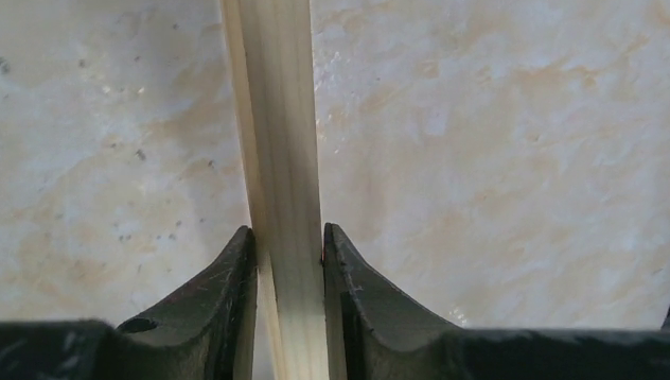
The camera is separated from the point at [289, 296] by 13.3 centimeters.
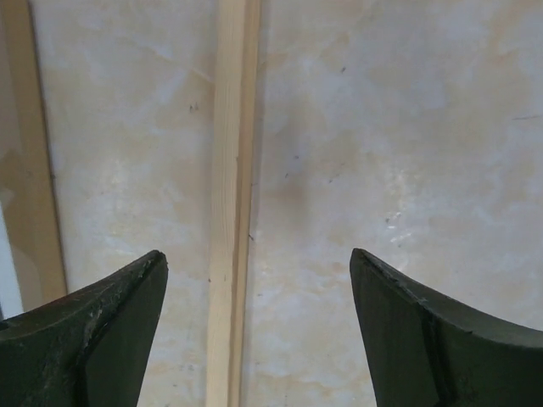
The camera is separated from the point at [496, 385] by 5.7 centimeters.
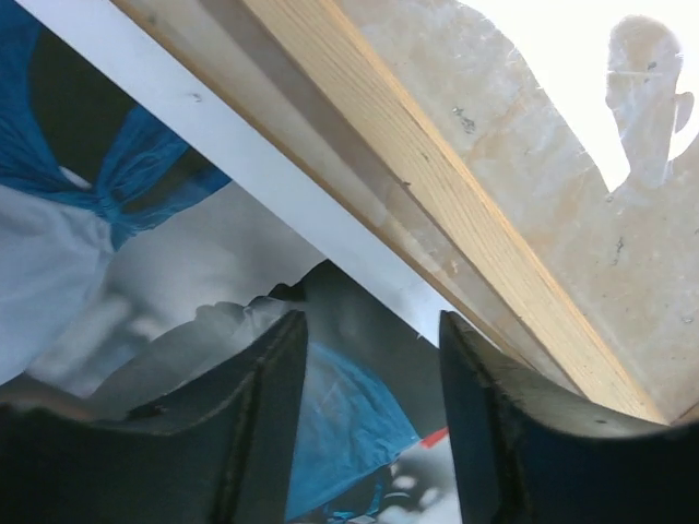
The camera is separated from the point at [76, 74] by 13.2 centimeters.
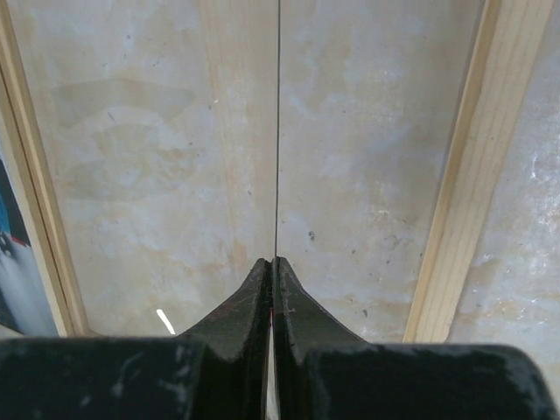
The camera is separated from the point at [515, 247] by 17.1 centimeters.
